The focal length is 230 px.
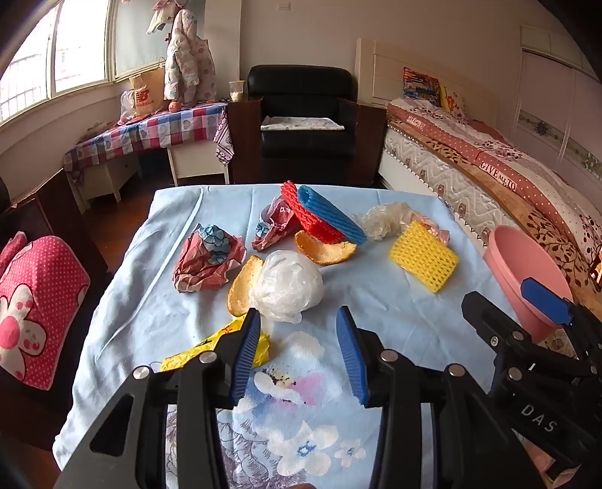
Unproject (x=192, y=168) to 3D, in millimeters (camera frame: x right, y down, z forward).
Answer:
(-690, -564, 1309)

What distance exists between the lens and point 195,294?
0.729 ft

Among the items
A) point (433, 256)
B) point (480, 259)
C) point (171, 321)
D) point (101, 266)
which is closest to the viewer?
point (171, 321)

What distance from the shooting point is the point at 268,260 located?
0.199 meters

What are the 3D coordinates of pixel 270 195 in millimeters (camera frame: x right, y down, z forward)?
(-47, -95, 357)

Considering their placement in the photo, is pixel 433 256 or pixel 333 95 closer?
pixel 433 256

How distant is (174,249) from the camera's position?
10.69 inches

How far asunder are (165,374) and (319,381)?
0.134 metres

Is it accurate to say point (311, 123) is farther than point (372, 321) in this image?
Yes

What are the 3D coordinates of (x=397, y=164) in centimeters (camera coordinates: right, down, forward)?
(55.8, -52.1, 117.7)

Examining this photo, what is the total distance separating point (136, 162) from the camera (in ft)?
4.808

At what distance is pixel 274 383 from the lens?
0.168 m

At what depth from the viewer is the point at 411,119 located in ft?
3.355

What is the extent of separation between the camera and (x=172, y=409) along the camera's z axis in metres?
0.134

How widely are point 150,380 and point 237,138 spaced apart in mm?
1329

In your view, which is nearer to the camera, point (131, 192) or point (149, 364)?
point (149, 364)

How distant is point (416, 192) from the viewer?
3.410 feet

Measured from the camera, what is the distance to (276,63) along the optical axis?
136.4cm

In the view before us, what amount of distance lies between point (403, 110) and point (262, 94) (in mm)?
991

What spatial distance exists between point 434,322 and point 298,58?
2001mm

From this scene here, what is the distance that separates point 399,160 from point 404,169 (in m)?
0.071

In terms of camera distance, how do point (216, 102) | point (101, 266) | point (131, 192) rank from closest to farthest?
point (101, 266) → point (216, 102) → point (131, 192)

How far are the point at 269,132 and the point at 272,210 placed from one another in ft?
3.478
